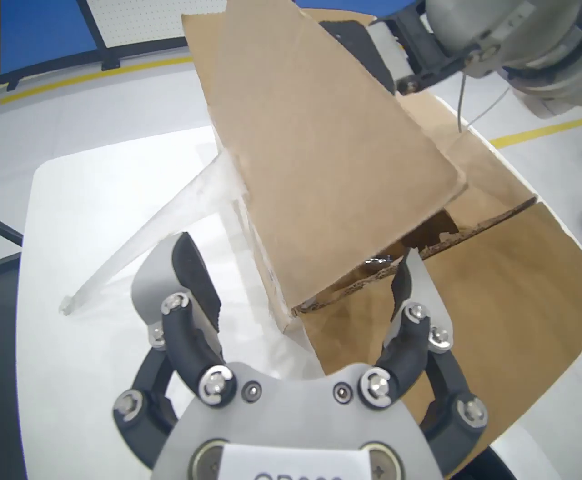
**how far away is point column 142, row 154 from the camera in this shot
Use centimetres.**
39.6cm.

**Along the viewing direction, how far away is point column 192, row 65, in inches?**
64.2in.

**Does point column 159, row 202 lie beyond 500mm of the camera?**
Nope.

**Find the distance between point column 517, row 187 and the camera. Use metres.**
0.229m.

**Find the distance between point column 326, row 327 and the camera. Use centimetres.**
14.3cm.

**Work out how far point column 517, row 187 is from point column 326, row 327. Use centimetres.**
27.1cm.

